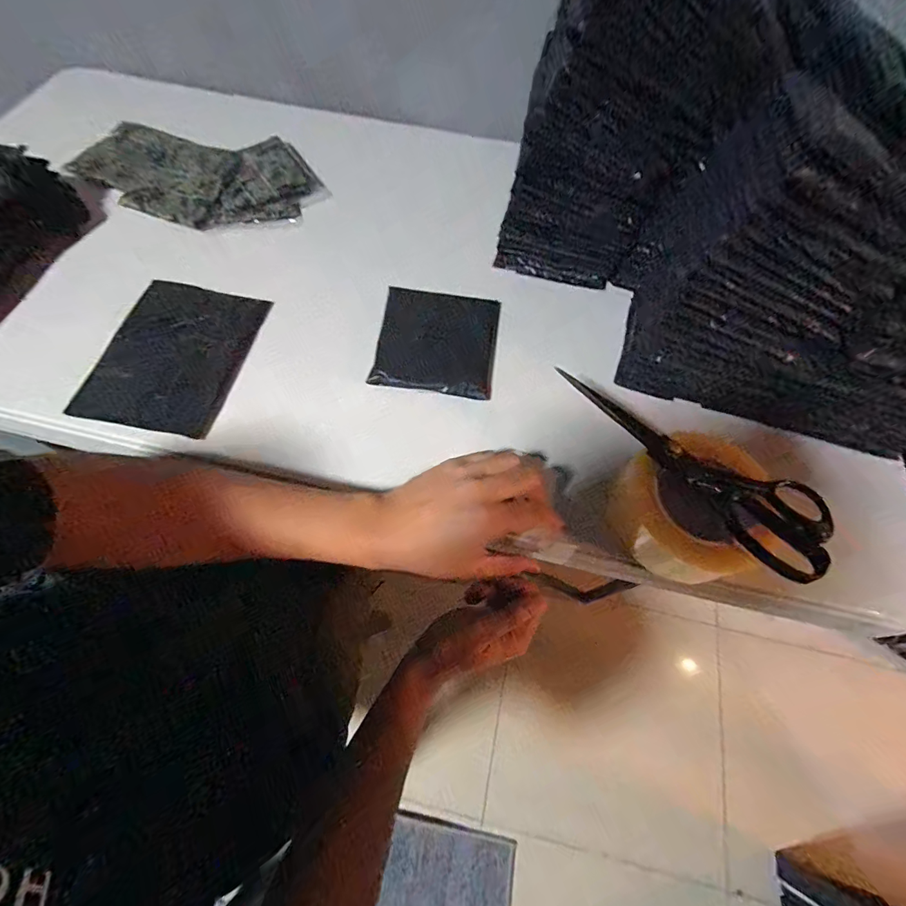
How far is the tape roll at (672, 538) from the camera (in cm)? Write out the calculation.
Edges: (616, 479), (769, 479)
True size ≈ 13.0 cm
Size in the image = 769 - 616 = 153 px
Focal length ≈ 410 px
Distance from the camera = focal length × true size / size in the image = 410 × 13.0 / 153 = 34.8 cm
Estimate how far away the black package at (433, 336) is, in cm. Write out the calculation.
Edges: (378, 335), (495, 352)
True size ≈ 13.0 cm
Size in the image = √((495 - 378)² + (352 - 335)²) = 118 px
Distance from the camera = focal length × true size / size in the image = 410 × 13.0 / 118 = 45.2 cm
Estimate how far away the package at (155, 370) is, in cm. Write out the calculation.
Edges: (64, 412), (271, 303)
True size ≈ 25.1 cm
Size in the image = √((271 - 64)² + (412 - 303)²) = 234 px
Distance from the camera = focal length × true size / size in the image = 410 × 25.1 / 234 = 44.0 cm
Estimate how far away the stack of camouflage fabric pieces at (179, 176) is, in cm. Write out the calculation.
Edges: (63, 168), (328, 192)
True size ≈ 35.8 cm
Size in the image = √((328 - 63)² + (192 - 168)²) = 266 px
Distance from the camera = focal length × true size / size in the image = 410 × 35.8 / 266 = 55.2 cm
